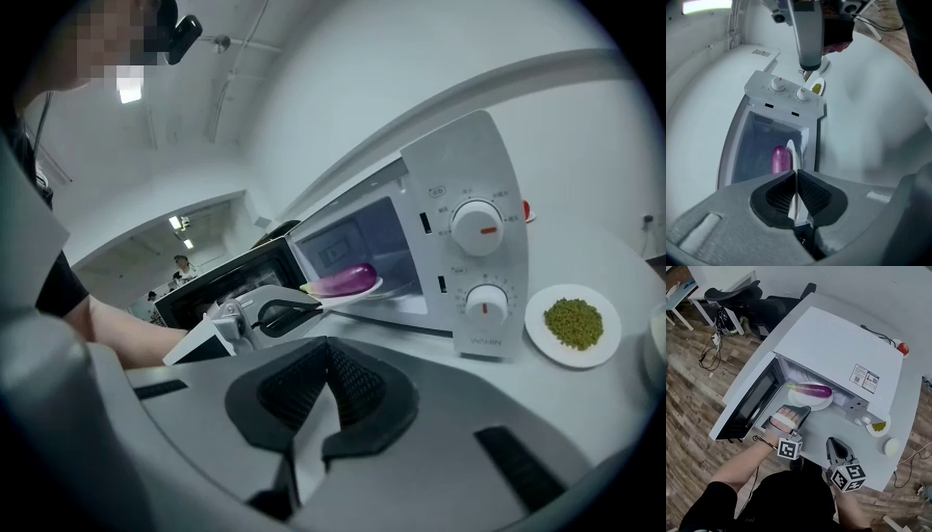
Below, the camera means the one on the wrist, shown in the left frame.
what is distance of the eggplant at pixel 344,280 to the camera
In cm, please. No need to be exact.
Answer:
25cm
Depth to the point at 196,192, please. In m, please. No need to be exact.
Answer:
1.71m
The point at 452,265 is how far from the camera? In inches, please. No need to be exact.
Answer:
5in
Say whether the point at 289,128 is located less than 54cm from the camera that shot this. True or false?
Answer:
False
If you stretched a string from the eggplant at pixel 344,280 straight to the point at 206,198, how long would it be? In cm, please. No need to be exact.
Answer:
253cm
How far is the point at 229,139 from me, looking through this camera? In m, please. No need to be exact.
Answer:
2.00m
